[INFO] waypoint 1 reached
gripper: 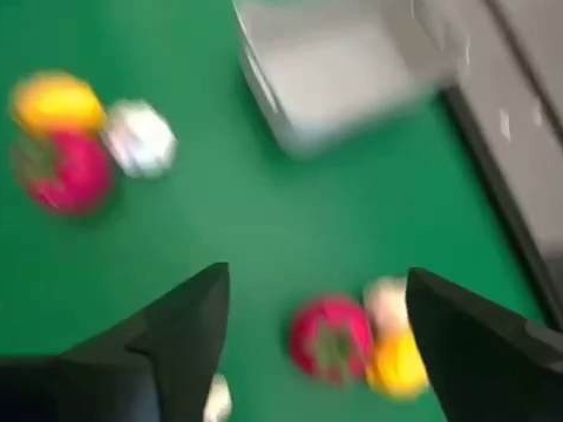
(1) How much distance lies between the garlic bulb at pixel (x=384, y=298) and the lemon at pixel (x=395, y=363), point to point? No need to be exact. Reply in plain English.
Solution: From the garlic bulb at pixel (x=384, y=298) to the lemon at pixel (x=395, y=363) it is 6 cm.
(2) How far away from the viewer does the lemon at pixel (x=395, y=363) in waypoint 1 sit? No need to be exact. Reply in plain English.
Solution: The image puts the lemon at pixel (x=395, y=363) in waypoint 1 at a depth of 32 cm.
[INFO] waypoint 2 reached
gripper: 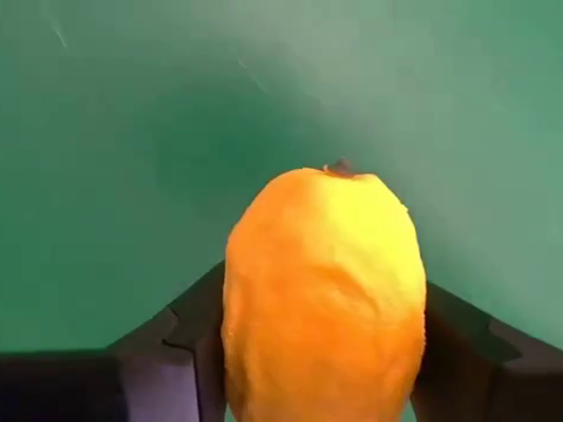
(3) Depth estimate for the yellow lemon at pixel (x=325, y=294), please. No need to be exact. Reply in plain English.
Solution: Looking through the camera, the yellow lemon at pixel (x=325, y=294) is about 7 cm away.
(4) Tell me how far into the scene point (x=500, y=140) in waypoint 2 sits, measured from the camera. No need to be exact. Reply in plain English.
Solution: The depth of point (x=500, y=140) in waypoint 2 is 17 cm.
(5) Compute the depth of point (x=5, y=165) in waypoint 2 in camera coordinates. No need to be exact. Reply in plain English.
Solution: From the lens, point (x=5, y=165) in waypoint 2 is about 16 cm away.
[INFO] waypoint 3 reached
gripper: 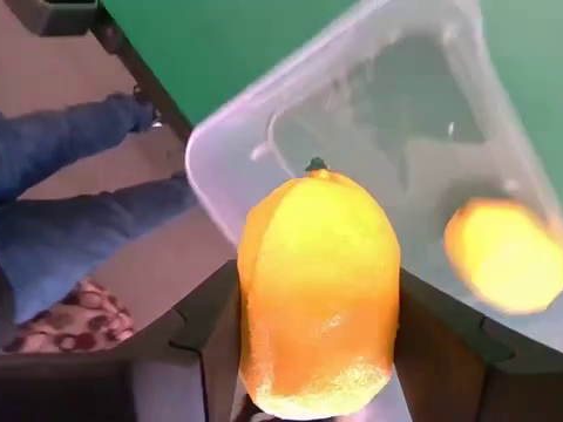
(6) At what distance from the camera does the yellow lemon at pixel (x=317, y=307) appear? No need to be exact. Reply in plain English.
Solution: The estimated depth of the yellow lemon at pixel (x=317, y=307) from the camera is 8 cm.
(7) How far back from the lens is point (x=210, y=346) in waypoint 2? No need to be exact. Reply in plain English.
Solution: The estimated depth of point (x=210, y=346) in waypoint 2 from the camera is 7 cm.
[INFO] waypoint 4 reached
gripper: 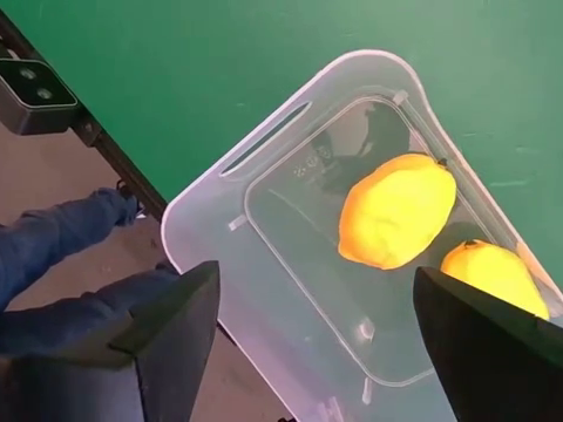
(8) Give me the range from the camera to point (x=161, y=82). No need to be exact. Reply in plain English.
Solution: In this image, the depth of point (x=161, y=82) is roughly 26 cm.
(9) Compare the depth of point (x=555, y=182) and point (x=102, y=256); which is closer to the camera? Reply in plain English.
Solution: Measured from the camera, the closer of point (x=555, y=182) and point (x=102, y=256) is point (x=555, y=182).
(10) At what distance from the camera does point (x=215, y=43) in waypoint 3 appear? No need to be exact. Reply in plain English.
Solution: Judging by eye, point (x=215, y=43) in waypoint 3 is 25 cm from the camera.
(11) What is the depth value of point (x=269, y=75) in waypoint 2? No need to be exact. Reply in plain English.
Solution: The z-distance from the camera to point (x=269, y=75) in waypoint 2 is 16 cm.
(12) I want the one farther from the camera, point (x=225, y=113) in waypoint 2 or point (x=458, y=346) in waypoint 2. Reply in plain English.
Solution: In terms of distance to the camera, between point (x=225, y=113) in waypoint 2 and point (x=458, y=346) in waypoint 2 the larger belongs to point (x=225, y=113) in waypoint 2.
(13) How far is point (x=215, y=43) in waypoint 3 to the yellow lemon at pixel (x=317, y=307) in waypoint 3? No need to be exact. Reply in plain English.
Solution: A string stretched from point (x=215, y=43) in waypoint 3 to the yellow lemon at pixel (x=317, y=307) in waypoint 3 would measure 22 cm.
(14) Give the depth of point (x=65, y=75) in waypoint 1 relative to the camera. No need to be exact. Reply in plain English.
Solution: The estimated depth of point (x=65, y=75) in waypoint 1 from the camera is 37 cm.
